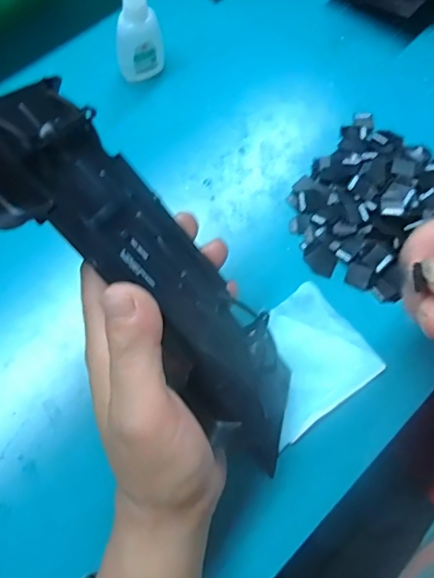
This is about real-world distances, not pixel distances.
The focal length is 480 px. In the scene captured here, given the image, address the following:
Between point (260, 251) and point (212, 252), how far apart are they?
7.9 centimetres

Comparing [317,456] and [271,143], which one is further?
[271,143]

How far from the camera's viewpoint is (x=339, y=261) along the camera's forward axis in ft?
1.053

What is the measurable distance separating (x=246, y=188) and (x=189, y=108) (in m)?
0.081

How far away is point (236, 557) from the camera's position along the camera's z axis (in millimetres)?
257

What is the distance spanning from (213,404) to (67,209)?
0.351 ft

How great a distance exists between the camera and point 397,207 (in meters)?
0.314

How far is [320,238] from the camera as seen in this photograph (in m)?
0.323

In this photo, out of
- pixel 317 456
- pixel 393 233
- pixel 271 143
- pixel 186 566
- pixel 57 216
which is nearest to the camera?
pixel 57 216

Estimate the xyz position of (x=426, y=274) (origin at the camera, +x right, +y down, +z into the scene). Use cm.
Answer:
(9.7, -0.7, 23.0)

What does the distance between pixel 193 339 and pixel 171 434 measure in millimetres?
45

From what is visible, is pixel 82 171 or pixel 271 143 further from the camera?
pixel 271 143

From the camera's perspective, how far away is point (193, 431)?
19.3cm

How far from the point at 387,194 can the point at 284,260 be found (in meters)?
0.079

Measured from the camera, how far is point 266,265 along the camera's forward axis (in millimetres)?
317

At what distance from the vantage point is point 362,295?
314 mm

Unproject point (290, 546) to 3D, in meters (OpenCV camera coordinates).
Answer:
(0.040, 0.141, 0.268)

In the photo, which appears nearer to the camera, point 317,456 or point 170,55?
point 317,456

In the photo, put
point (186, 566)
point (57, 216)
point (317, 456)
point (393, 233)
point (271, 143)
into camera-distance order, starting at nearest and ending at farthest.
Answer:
point (57, 216) < point (186, 566) < point (317, 456) < point (393, 233) < point (271, 143)

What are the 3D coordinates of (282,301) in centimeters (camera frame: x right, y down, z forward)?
(4.2, 0.8, 31.0)

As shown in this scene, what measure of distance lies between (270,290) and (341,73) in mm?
188

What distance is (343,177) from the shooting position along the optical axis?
0.327 m

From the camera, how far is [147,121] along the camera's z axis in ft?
1.147
